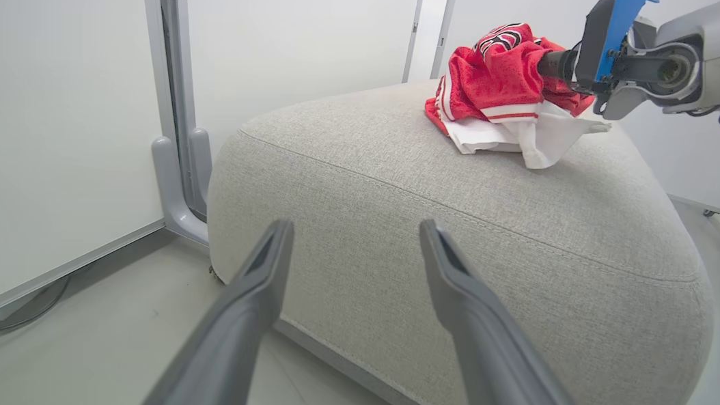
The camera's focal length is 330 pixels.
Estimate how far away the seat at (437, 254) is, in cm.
32.8
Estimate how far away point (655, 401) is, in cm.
24.3
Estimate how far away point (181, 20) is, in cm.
54.4
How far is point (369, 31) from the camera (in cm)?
108.6
